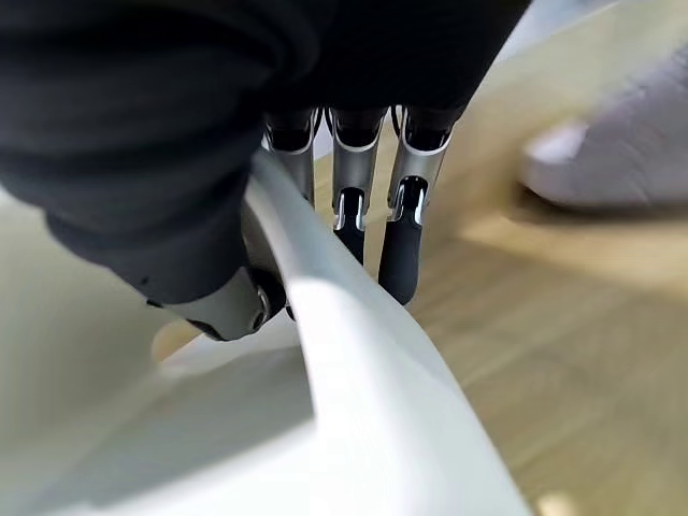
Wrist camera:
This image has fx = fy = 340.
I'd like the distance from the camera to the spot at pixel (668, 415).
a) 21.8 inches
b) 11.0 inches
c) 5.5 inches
c) 5.5 inches

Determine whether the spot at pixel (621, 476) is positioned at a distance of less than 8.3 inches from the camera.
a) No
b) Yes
b) Yes

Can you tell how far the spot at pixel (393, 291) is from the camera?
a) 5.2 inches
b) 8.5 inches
a) 5.2 inches

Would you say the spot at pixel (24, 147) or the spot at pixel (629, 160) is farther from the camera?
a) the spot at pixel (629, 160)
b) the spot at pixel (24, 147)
a) the spot at pixel (629, 160)

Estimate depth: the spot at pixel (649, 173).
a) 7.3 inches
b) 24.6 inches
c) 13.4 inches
a) 7.3 inches

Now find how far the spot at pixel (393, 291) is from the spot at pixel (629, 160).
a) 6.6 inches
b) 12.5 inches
a) 6.6 inches

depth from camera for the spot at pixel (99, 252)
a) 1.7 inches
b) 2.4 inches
b) 2.4 inches

